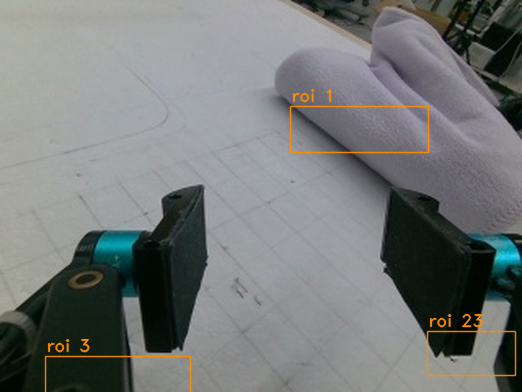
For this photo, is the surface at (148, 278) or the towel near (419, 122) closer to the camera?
The surface at (148, 278)
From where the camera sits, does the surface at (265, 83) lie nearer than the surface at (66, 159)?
No
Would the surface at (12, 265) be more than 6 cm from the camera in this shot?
Yes
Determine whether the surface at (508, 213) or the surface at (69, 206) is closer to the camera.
The surface at (69, 206)
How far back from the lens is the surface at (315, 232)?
18.8 cm
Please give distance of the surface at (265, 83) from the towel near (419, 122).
13.6 cm
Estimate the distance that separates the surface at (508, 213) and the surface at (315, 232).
10.7 cm
